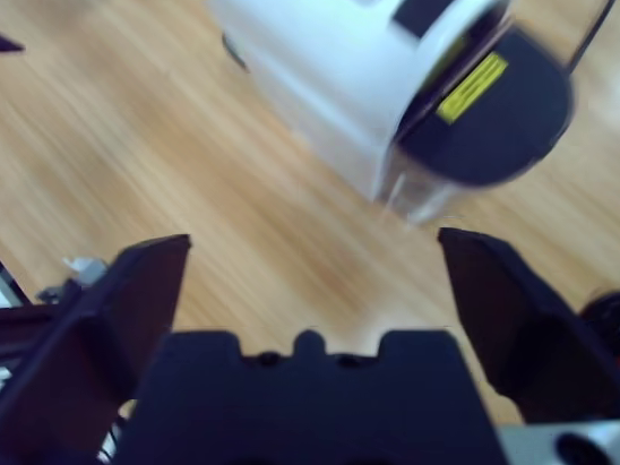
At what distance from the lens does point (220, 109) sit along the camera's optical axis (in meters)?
0.412

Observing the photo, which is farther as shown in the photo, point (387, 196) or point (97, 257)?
point (97, 257)

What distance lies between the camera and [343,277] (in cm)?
36.6

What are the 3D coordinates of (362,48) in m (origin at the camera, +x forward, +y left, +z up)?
(0.180, -0.027, 0.095)

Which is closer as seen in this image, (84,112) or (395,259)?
(395,259)

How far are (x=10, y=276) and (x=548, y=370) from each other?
56.3cm

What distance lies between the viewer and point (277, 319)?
1.212 feet

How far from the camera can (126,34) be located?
443mm

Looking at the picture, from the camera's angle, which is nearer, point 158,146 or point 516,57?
point 516,57

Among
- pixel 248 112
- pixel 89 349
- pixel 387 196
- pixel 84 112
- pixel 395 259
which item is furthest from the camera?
pixel 84 112

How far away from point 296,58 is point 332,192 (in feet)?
0.586

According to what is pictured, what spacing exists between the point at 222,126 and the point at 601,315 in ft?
1.465

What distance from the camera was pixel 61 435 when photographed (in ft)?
0.202

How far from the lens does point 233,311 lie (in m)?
0.377

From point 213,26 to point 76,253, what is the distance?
32.8 centimetres

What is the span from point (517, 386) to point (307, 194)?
31.7 cm

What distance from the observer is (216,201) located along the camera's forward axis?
39.7 centimetres

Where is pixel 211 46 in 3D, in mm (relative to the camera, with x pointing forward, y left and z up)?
(424, 121, 227)

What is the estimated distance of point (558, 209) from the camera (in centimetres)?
34.5

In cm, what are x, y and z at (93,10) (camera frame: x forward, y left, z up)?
(45.5, 28.9, 29.5)

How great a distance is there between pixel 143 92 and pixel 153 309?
423mm

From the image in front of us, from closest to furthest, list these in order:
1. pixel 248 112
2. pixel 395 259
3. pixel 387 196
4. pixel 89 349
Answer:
pixel 89 349, pixel 387 196, pixel 395 259, pixel 248 112

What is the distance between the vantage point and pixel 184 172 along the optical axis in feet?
1.336
